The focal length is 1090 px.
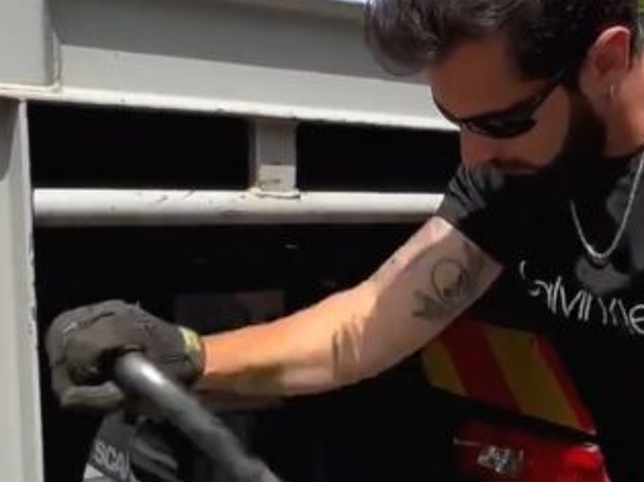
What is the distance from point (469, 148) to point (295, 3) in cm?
33

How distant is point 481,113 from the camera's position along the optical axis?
1524 mm

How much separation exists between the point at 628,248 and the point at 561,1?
380mm

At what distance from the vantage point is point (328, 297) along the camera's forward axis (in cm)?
221

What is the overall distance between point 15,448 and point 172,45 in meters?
0.58

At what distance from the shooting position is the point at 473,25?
56.9 inches

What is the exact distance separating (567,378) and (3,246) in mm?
1173

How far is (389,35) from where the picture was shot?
155 centimetres

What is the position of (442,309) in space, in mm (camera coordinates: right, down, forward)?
(219, 125, 1944)

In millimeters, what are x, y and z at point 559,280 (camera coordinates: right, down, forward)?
(383, 65, 1731)

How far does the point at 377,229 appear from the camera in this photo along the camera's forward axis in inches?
95.0

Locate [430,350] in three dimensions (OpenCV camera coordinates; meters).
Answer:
(0.25, 0.25, 2.47)

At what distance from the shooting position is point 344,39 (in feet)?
5.71

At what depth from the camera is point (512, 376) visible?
2.28 meters

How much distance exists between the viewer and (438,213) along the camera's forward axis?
75.1 inches

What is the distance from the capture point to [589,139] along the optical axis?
1590 millimetres
